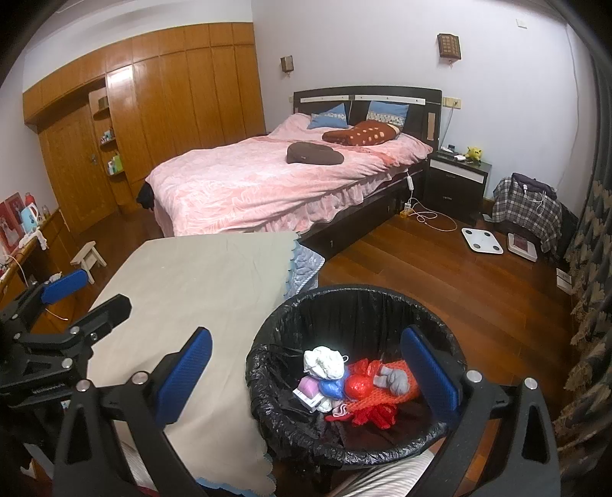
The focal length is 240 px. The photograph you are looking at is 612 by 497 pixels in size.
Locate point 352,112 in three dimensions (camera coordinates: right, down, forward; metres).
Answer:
(0.491, -1.571, 2.093)

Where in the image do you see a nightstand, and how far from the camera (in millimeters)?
(455,182), 1460 millimeters

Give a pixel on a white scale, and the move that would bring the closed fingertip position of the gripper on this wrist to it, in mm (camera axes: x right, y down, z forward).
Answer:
(482, 239), offset (1280, -196, 1228)

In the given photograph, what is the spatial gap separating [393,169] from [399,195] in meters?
0.246

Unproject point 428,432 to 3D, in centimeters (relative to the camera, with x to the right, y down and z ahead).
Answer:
(15.6, 21.9, 20.9)

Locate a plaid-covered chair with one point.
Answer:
(528, 211)

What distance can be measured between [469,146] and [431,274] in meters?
1.319

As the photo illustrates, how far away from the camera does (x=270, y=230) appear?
987 mm

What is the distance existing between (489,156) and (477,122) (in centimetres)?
30.5

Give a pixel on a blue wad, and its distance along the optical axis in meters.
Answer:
(331, 388), 0.387 meters

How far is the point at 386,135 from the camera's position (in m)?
1.606

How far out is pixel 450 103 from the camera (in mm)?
1399

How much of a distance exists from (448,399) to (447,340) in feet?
1.135

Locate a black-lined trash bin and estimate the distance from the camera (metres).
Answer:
[291,309], 0.411 metres

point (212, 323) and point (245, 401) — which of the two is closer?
point (245, 401)

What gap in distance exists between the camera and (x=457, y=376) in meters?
0.066

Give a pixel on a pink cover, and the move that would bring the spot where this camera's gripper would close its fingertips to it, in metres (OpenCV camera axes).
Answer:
[275,182], offset (-0.138, -0.384, 0.872)

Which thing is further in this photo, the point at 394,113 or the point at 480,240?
the point at 394,113

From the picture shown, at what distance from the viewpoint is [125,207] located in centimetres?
262.6

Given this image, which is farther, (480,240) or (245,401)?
(480,240)

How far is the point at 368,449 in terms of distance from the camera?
208mm

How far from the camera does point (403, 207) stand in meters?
1.711

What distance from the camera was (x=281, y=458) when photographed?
21.8 cm
